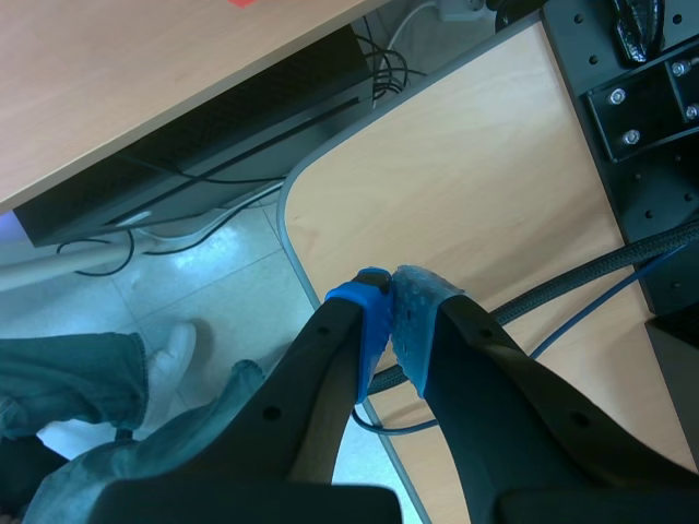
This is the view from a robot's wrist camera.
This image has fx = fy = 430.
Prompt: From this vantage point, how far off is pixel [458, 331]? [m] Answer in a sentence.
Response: Seen from the camera, pixel [458, 331] lies at a depth of 0.096 metres.

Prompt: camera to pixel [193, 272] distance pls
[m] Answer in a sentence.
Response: The distance from the camera to pixel [193, 272] is 1.130 metres.

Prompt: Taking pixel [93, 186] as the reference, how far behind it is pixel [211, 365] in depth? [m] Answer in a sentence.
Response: Behind pixel [93, 186], at a greater camera distance, sits pixel [211, 365], by 0.657 metres.

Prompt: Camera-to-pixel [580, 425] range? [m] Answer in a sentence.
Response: Looking through the camera, pixel [580, 425] is about 0.069 metres away.

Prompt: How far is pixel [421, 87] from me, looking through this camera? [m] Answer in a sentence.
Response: The depth of pixel [421, 87] is 0.320 metres.

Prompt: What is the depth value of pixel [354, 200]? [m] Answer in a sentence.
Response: The distance from the camera to pixel [354, 200] is 0.336 metres.

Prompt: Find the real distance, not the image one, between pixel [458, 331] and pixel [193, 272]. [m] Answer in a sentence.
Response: distance from pixel [458, 331] to pixel [193, 272] is roughly 1.125 metres

